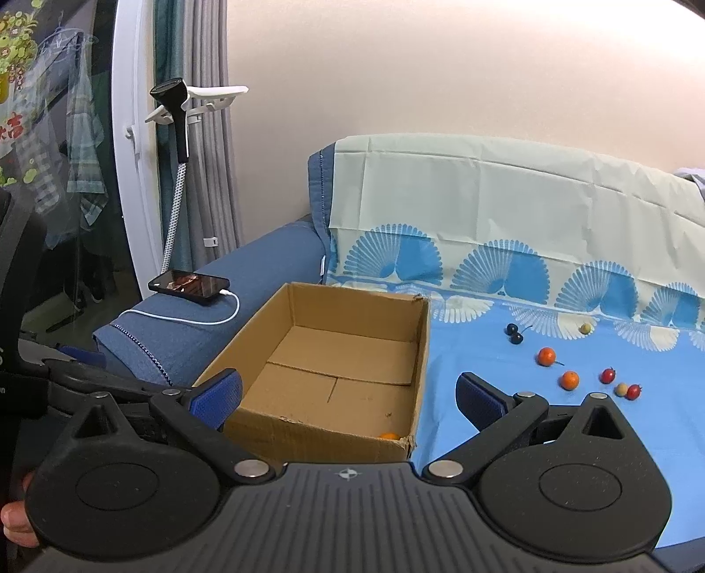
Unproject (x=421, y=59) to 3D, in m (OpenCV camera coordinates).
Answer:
(0.216, -0.713, 0.795)

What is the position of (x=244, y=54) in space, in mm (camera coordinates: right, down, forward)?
(-395, -905, 951)

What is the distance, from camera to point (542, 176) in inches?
27.72

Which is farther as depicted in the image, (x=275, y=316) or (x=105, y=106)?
(x=105, y=106)

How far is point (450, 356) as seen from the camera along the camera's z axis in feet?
2.101

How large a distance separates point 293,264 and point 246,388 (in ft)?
1.132

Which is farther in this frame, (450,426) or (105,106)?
(105,106)

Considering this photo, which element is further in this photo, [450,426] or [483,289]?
[483,289]

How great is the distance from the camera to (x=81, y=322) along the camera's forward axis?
59.32 inches

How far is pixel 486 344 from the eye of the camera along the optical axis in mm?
666

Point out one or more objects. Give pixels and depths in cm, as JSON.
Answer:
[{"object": "patterned cloth", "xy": [507, 211], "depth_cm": 75.9}, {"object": "open cardboard box", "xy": [317, 433], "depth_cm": 33.5}, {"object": "holder", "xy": [213, 92], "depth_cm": 73.0}]

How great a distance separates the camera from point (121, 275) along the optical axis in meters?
1.379

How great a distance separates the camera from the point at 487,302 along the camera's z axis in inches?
31.39

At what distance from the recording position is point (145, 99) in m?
0.881

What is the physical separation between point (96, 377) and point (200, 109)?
935mm

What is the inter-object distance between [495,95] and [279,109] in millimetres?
726

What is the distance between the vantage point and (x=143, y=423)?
7.5 centimetres

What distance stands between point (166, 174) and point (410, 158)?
2.565 ft
